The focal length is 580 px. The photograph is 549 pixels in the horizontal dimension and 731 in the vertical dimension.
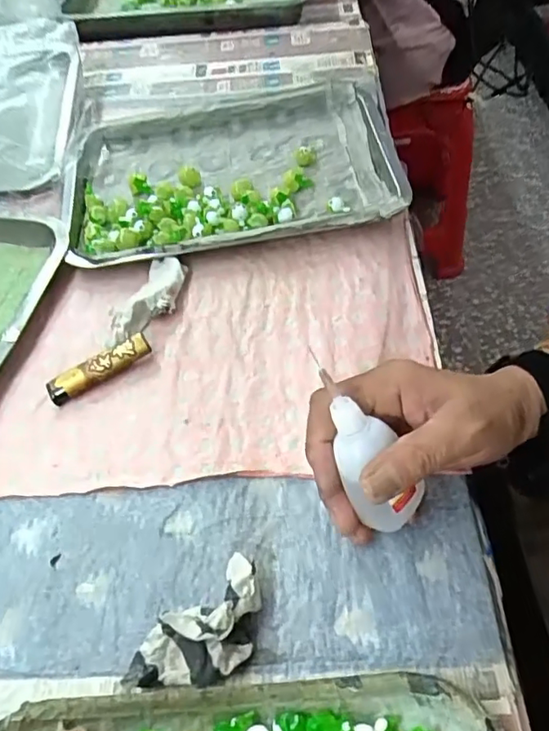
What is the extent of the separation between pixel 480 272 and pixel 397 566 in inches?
46.06

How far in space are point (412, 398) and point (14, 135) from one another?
46.6 cm

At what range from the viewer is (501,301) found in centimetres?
132.6

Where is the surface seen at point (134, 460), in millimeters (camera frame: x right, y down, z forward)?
(-95, 65, 393)

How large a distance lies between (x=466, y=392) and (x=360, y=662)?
15.8cm

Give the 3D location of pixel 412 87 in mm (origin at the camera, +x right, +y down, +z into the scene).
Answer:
(234, -470, 977)

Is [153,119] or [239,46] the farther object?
[239,46]

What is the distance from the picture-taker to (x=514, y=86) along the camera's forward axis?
101.9 centimetres

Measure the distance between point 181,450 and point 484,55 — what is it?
39.05 inches

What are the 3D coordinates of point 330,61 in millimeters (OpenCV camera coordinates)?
(62, -339, 643)

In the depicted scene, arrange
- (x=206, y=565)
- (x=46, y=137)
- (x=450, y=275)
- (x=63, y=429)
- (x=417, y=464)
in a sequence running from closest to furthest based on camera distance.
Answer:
(x=417, y=464) → (x=206, y=565) → (x=63, y=429) → (x=46, y=137) → (x=450, y=275)

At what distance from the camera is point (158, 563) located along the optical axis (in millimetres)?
354

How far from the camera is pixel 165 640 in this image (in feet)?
1.03

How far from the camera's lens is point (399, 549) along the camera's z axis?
0.34 metres

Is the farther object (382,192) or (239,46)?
(239,46)

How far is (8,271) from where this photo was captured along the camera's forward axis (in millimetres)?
512

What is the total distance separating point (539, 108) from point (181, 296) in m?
1.49

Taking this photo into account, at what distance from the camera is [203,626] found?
304 millimetres

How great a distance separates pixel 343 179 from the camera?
1.771 feet

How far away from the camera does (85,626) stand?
0.33m

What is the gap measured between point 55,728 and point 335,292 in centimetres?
33.9

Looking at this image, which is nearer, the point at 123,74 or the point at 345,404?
the point at 345,404

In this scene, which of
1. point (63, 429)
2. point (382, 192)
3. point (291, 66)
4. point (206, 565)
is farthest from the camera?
point (291, 66)
